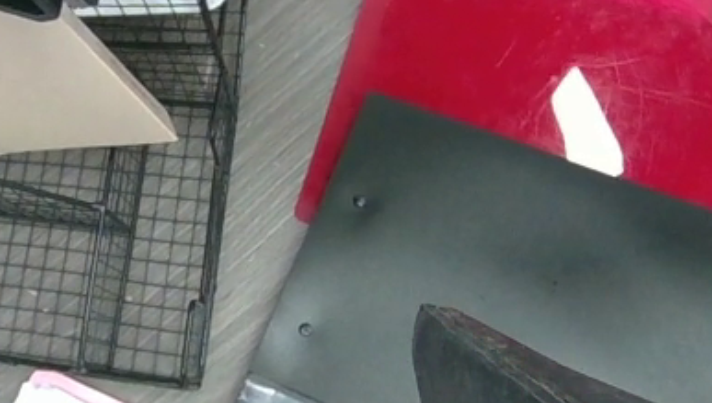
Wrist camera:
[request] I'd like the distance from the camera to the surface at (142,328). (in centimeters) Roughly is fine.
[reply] 49 cm
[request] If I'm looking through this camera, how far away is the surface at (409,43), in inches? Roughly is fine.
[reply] 21 in
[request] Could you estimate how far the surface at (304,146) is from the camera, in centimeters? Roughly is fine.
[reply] 53 cm
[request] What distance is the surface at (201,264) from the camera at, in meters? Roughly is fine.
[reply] 0.50 m
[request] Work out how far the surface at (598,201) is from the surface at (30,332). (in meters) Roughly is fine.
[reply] 0.36 m
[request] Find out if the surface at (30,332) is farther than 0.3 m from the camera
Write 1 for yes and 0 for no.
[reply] 1
